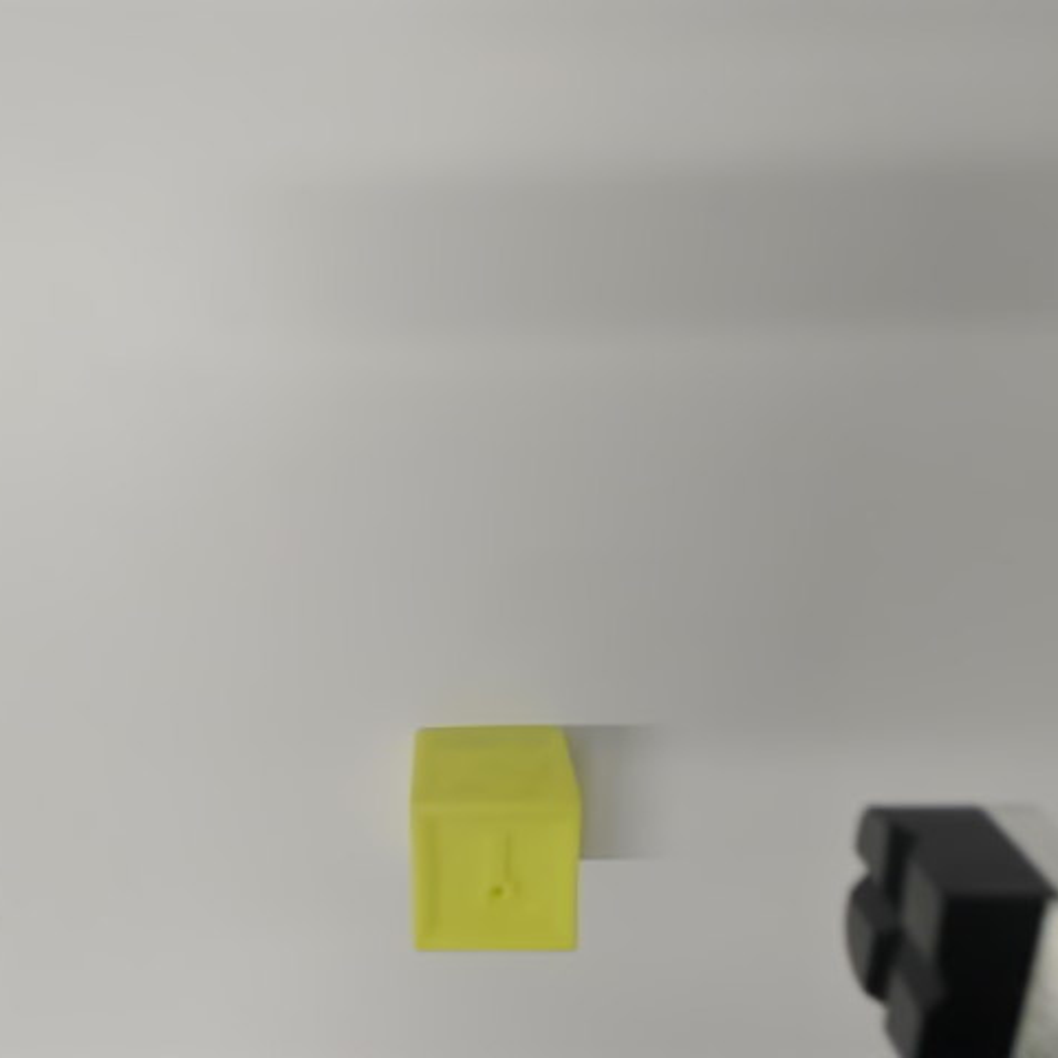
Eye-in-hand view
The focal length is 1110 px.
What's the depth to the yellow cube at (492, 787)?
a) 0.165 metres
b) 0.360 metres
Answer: b)
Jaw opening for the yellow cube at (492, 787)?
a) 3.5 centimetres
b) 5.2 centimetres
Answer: b)
